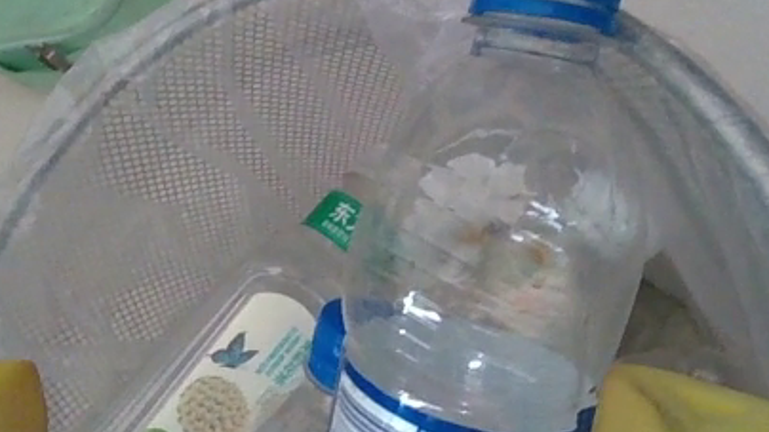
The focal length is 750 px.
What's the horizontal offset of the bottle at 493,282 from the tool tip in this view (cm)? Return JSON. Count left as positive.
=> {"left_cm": -3.3}
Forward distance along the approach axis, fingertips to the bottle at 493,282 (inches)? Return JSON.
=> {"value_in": 1.8}
